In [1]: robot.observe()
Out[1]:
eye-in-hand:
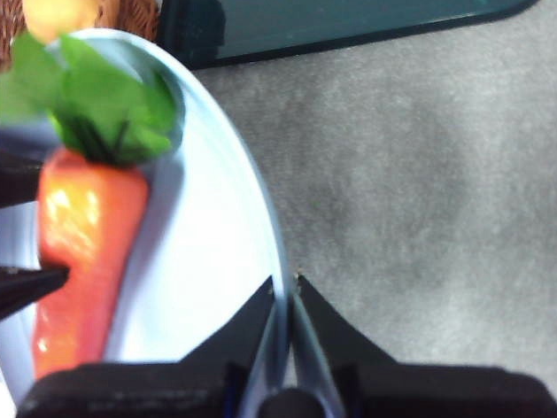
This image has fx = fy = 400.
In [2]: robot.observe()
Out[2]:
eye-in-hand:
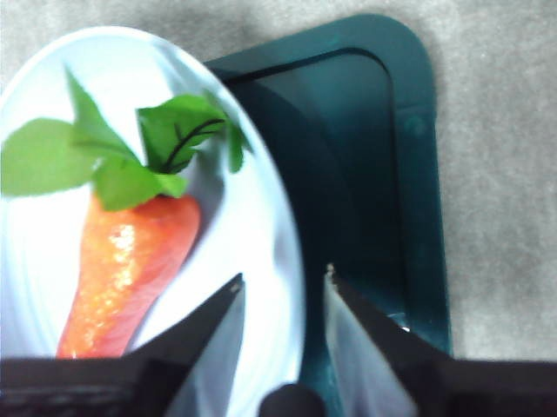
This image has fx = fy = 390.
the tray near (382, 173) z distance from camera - 130 mm.
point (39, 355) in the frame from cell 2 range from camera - 206 mm.
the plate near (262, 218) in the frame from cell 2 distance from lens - 144 mm.
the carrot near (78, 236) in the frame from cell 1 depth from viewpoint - 164 mm.
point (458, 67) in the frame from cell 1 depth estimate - 199 mm.
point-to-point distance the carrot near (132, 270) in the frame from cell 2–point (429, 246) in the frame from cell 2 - 101 mm.
